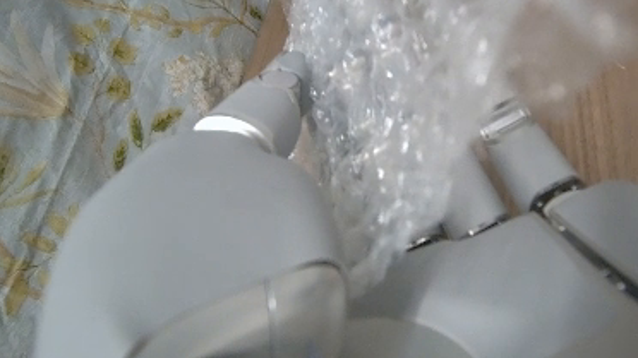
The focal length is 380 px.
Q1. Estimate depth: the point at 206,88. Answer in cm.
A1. The point at 206,88 sits about 58.9 cm away.

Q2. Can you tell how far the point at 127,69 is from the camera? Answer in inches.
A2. 20.8 in or so.

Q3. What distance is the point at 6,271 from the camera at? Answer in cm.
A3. Close to 40.9 cm.

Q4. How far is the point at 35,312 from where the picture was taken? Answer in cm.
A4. I'd say 41.9 cm.

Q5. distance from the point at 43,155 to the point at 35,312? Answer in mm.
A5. Around 144 mm.

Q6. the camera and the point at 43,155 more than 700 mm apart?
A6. No

